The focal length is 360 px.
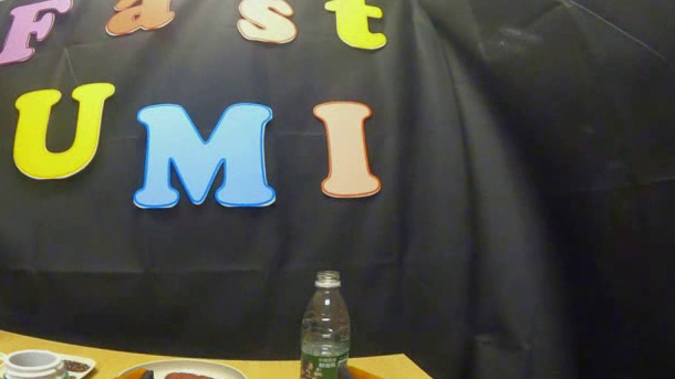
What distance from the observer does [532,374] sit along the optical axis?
2.084 feet

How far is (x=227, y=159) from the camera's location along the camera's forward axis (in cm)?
88.8

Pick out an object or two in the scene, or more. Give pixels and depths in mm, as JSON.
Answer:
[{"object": "bottle", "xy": [324, 345], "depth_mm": 396}]

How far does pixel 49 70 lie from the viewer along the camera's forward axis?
0.824 metres

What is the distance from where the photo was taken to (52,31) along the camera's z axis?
848 millimetres

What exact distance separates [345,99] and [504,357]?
0.861 metres

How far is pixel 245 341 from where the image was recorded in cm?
81.7

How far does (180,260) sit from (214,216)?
153 mm

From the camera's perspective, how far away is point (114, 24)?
2.923 feet

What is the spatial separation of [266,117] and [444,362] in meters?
0.876

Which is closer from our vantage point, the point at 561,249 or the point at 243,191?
the point at 561,249

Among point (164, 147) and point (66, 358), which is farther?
point (164, 147)

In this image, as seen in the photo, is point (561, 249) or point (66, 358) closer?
point (66, 358)

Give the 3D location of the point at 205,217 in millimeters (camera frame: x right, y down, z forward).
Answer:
(-324, 75, 850)

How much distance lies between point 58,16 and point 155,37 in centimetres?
46.3

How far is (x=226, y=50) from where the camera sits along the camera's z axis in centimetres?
94.3

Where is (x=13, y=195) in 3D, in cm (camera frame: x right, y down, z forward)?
(-90.4, -1.6, 73.2)

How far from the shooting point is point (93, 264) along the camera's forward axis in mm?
758
